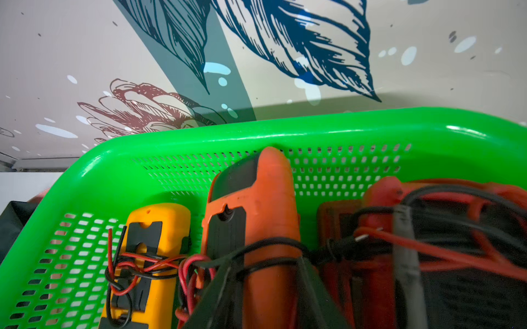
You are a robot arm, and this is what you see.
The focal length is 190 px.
Which side of the orange multimeter @ (x=158, y=224) would you tap to send it toward the middle of the picture, right or left?
(A) right
(B) left
B

Starting from the middle of the photo, should the arm slide left or right to touch the green basket @ (x=343, y=151)?
(A) right
(B) left
A

If you had to point to where the orange multimeter @ (x=158, y=224) isn't, would you point right or left of centre?
(A) left
(B) right
B

